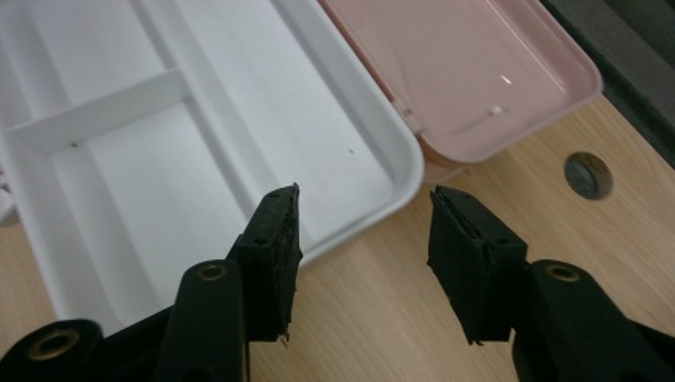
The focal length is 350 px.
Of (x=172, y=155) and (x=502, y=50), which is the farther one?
(x=502, y=50)

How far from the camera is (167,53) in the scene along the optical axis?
0.611 feet

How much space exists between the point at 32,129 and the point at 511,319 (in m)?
0.196

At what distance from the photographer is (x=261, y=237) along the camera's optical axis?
74mm

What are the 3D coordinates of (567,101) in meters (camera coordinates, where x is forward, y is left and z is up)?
(0.232, -0.156, 0.060)

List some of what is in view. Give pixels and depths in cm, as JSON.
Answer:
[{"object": "small round grommet", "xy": [586, 174], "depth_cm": 33.1}]

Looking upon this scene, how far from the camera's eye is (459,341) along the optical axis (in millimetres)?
260

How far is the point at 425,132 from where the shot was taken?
0.170 m

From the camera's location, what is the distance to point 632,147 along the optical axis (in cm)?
34.0

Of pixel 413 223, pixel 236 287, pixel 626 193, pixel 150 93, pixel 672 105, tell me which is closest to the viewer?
pixel 236 287

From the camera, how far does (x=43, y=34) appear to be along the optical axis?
187 mm

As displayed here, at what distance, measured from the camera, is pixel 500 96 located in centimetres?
22.7

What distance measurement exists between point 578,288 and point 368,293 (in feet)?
0.695

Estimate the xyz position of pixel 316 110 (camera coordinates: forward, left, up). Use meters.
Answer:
(0.185, 0.011, 0.043)

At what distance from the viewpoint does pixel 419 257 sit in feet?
0.910

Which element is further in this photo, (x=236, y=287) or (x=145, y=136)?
(x=145, y=136)

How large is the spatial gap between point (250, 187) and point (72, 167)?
0.086 m

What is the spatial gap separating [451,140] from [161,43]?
169 millimetres
